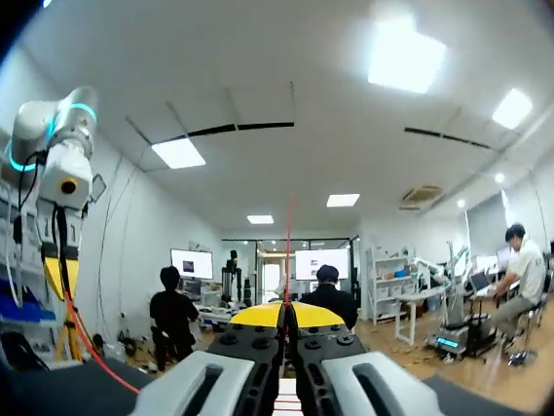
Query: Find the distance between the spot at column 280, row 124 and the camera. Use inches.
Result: 78.9
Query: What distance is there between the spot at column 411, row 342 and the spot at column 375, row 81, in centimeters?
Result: 320.5
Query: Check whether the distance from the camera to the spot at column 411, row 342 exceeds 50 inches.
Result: Yes.
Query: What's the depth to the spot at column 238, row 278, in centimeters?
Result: 412.0
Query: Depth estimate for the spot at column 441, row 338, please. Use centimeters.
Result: 148.1
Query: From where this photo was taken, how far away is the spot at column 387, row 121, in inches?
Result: 71.5
